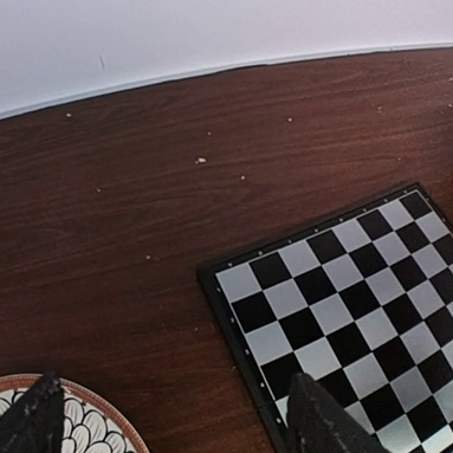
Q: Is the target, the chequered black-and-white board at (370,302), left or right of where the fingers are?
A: right
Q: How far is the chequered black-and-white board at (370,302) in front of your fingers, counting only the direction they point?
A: around 192 mm
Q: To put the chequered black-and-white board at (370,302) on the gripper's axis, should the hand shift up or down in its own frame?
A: down
